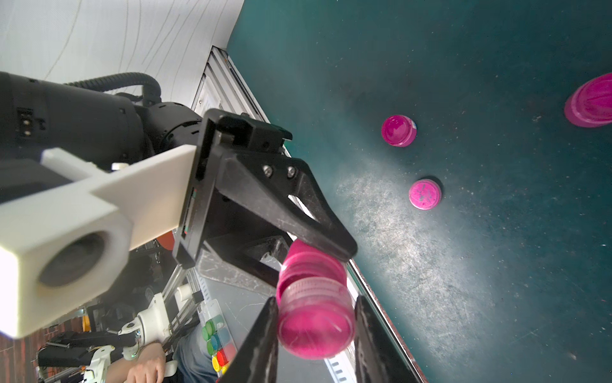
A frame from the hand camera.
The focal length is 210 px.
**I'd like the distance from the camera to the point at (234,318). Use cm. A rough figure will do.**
53 cm

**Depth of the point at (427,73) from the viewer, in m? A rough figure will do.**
0.25 m

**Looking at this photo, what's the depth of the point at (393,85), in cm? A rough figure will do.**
27 cm

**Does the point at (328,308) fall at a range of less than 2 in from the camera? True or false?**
False

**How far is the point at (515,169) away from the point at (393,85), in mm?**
155 mm

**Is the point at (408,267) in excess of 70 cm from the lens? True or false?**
False

